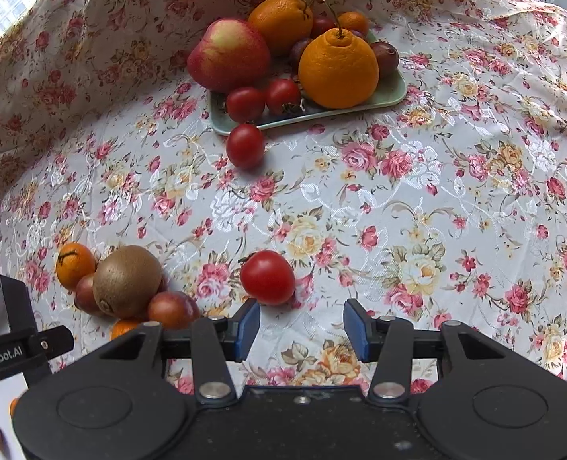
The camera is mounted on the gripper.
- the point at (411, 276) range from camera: 189 millimetres.
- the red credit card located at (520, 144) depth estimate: No red credit card in view.
